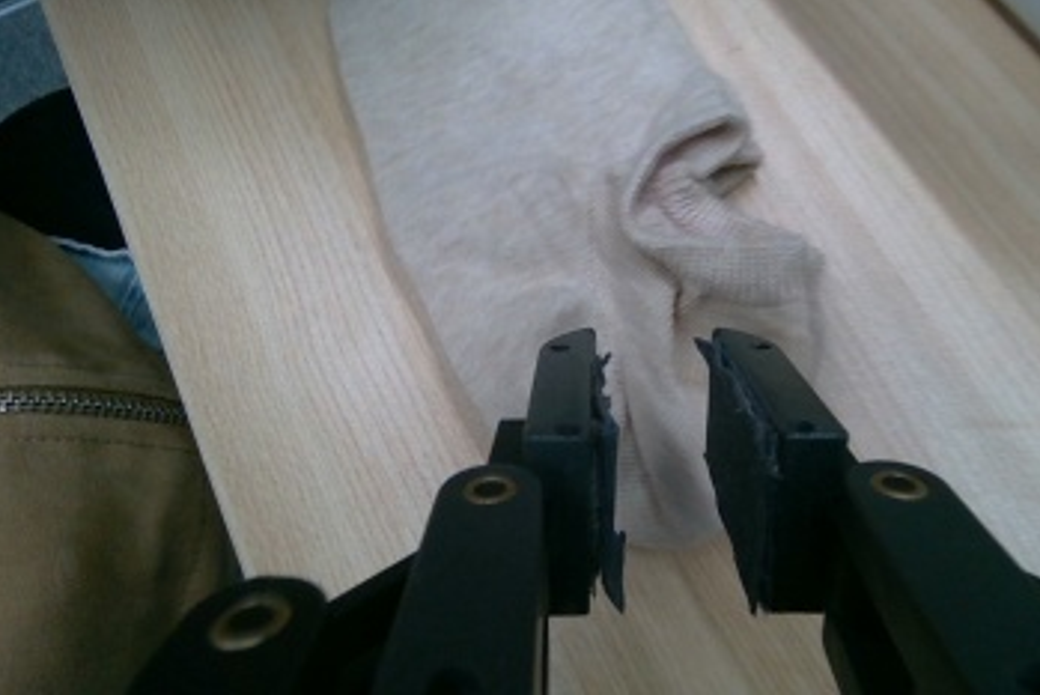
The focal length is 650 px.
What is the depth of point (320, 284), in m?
0.16
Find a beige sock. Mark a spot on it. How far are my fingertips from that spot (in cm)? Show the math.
Where the fingertips would meet: at (649, 374), depth ~ 11.2 cm
Beige sock: at (552, 123), depth ~ 16.3 cm
Ahead = object depth - fingertip depth = 16.3 - 11.2 = 5.1 cm
Right of the fingertips ~ -2.0 cm
Down from the fingertips ~ -6.0 cm
Distance = sqrt(ahead**2 + right**2 + down**2) = sqrt(5.1**2 + (-2.0)**2 + (-6.0)**2) = 8.1 cm
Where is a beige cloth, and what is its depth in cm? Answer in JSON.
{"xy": [96, 535], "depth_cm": 17.3}
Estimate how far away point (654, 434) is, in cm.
12.1
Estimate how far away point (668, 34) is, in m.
0.17
